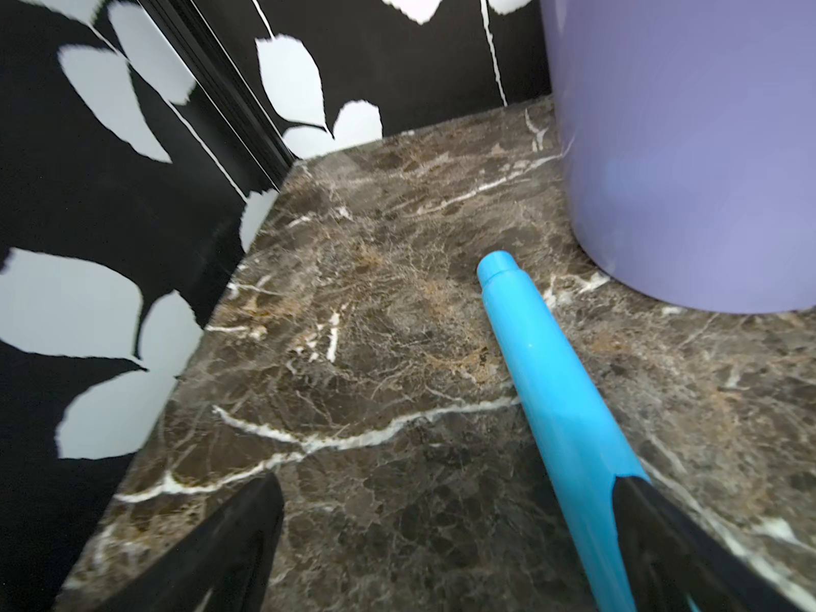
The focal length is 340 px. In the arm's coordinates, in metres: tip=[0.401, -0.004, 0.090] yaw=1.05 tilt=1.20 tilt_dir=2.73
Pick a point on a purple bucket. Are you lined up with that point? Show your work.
Purple bucket: pixel (750, 122)
Spot straight below the gripper: (491, 536)
Error right in the picture ≈ 0.109 m
Error up in the picture ≈ 0.086 m
Picture right, in the arm's axes = (cos(yaw), sin(yaw)) = (cos(1.05), sin(1.05)) = (0.498, 0.867)
Picture up, in the arm's axes = (-sin(yaw), cos(yaw)) = (-0.867, 0.498)
Move = error right · picture right + error up · picture up = 0.109 · (0.498, 0.867) + 0.086 · (-0.867, 0.498) = (-0.020, 0.137) m
Target = tip + move = (0.401, -0.004) + (-0.020, 0.137) = (0.381, 0.133) m
Distance to move = √((-0.020)² + 0.137²) = 0.138 m
Lined up (within 0.02 m)? 0.138 ≥ 0.02, so no
